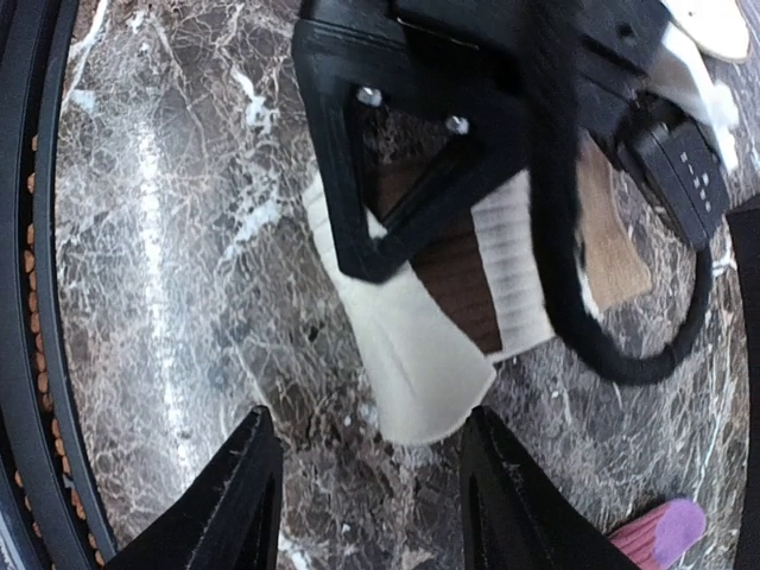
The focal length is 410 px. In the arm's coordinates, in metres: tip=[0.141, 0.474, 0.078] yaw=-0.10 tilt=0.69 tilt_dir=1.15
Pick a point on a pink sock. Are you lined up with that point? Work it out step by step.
Pink sock: at (658, 537)
Spot straight below the gripper: (328, 376)
Error right in the picture ≈ 0.192 m
Error up in the picture ≈ -0.117 m
Picture right, in the arm's axes = (cos(yaw), sin(yaw)) = (cos(-0.10), sin(-0.10)) = (0.995, -0.100)
Picture up, in the arm's axes = (-sin(yaw), cos(yaw)) = (0.100, 0.995)
Move = error right × picture right + error up × picture up = 0.192 × (0.995, -0.100) + (-0.117) × (0.100, 0.995) = (0.179, -0.136) m
Target = tip + move = (0.141, 0.474) + (0.179, -0.136) = (0.320, 0.338) m
Distance to move = √(0.179² + (-0.136)²) = 0.225 m
Lined up (within 0.02 m)? 0.225 ≥ 0.02, so no
